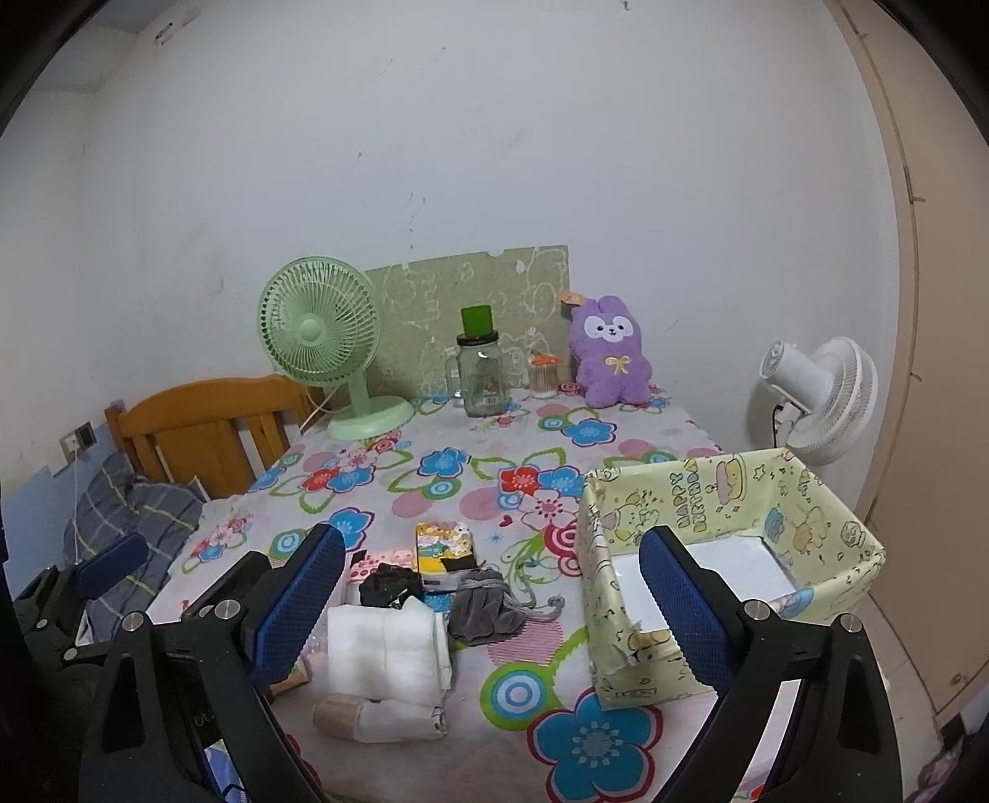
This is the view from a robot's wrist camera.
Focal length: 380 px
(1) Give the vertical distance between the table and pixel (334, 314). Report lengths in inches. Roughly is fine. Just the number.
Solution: 9
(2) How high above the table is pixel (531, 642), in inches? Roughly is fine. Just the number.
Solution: 0
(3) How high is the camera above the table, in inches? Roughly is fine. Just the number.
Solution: 10
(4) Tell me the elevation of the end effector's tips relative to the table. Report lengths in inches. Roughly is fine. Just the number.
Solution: 7
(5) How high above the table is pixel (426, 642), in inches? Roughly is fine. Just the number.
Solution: 2
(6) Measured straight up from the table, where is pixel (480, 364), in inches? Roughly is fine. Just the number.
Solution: 4
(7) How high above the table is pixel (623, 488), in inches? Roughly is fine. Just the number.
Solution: 3
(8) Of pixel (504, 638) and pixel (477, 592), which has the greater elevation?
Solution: pixel (477, 592)
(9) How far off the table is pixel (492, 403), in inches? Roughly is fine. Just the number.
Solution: 1
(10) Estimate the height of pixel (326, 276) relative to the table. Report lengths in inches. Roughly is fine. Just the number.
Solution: 11
